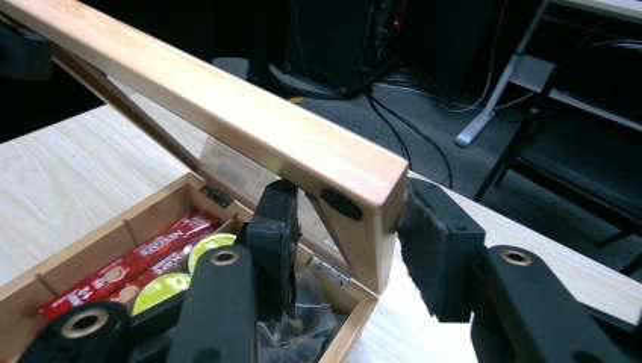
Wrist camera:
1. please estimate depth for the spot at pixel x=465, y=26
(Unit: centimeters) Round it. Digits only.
155
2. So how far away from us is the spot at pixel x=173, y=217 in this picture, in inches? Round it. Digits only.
13
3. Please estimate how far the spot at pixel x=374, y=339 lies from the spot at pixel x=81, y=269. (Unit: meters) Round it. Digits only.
0.27
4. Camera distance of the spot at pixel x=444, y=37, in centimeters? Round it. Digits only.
171
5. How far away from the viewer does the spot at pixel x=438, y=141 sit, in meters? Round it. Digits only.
1.70
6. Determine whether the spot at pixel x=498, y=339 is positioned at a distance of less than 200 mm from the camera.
yes
